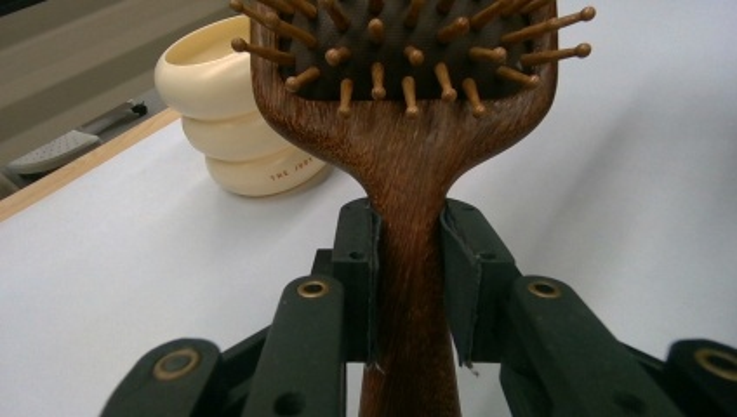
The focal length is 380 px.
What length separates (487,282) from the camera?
72 millimetres

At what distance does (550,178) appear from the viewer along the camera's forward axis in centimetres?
23.5

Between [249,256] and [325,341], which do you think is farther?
[249,256]

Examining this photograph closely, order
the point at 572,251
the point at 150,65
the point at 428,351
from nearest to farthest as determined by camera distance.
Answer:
1. the point at 428,351
2. the point at 572,251
3. the point at 150,65

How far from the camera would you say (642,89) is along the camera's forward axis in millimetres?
281

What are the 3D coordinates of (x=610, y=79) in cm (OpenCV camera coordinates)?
(19.2, -10.3, 29.7)

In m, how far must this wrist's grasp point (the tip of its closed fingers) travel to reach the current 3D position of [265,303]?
0.13

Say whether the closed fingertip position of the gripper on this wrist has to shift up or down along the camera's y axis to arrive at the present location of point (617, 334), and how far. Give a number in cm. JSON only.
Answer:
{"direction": "down", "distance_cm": 4.7}

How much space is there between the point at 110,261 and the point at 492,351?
0.28 m

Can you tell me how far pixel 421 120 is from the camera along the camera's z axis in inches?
3.45

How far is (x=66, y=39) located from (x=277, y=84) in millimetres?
1386

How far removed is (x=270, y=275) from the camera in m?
0.22

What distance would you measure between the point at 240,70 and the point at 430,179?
16.4 cm

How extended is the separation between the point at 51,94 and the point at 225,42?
121.3 cm

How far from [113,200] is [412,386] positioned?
0.33 metres

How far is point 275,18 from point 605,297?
7.06 inches

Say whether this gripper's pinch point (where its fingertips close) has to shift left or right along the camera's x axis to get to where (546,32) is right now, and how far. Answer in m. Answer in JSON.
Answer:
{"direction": "right", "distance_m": 0.030}

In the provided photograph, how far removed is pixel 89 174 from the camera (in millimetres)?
353

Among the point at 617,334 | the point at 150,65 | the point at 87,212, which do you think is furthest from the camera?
the point at 150,65

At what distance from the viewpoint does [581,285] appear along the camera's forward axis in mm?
181

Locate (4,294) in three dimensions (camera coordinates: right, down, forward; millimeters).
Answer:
(-250, 59, 258)

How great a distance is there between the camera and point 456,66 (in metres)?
0.09

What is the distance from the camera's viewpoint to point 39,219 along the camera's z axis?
31.5 centimetres

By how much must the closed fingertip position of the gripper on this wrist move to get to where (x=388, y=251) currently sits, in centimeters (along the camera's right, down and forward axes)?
(-0.5, 0.3, -2.4)

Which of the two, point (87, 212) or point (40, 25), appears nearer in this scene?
point (87, 212)

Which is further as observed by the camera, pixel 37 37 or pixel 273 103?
pixel 37 37

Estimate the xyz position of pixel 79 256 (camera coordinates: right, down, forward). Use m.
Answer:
(-0.210, 0.035, 0.271)
